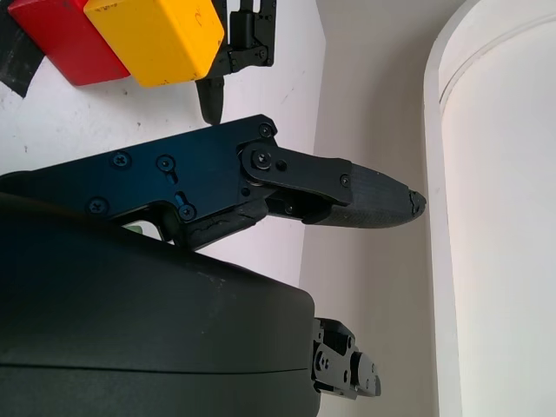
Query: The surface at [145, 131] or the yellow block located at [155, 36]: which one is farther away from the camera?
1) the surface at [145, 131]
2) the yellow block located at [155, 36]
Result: 1
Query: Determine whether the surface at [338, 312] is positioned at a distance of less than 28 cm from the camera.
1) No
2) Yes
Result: 1
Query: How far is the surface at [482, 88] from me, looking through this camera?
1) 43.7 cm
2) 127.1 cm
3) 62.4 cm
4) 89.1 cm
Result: 4
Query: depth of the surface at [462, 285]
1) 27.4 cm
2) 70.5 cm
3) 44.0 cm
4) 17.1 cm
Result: 2
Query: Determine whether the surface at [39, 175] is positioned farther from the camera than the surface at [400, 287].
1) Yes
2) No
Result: 2
